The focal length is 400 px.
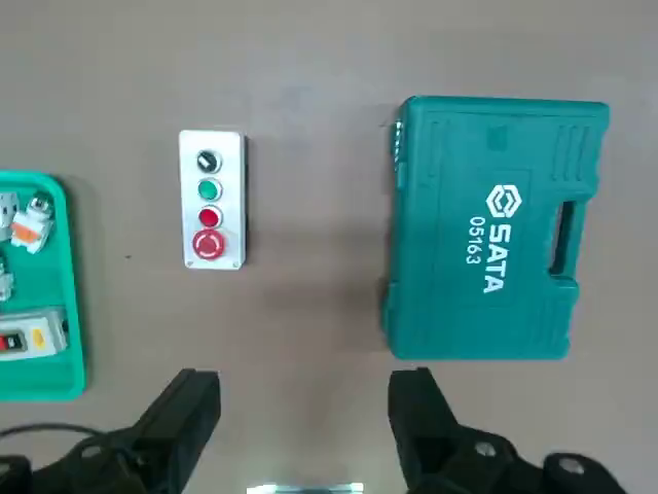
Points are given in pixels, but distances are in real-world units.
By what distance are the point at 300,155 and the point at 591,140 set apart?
36.4cm

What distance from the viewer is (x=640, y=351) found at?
2.079 ft

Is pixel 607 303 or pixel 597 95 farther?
pixel 607 303

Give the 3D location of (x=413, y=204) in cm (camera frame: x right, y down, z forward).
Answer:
(10.0, -5.8, 48.9)

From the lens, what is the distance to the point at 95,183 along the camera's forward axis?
54.1cm

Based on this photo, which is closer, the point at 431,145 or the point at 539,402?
the point at 431,145

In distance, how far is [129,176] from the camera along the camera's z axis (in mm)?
540

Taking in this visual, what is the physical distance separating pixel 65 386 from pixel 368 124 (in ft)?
1.94

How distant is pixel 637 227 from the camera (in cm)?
58.4

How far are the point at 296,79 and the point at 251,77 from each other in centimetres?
5.9

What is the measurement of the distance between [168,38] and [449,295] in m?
0.49

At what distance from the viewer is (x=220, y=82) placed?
1.691 feet

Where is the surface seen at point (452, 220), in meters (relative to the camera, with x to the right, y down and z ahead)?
(0.150, -0.038, 0.495)

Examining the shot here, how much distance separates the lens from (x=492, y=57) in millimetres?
521

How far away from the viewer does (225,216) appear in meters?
0.49

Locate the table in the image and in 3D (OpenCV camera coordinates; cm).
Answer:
(309, 62), at (-2.9, -24.5, 51.4)

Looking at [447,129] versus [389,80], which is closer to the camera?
[447,129]

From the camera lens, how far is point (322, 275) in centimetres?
58.3
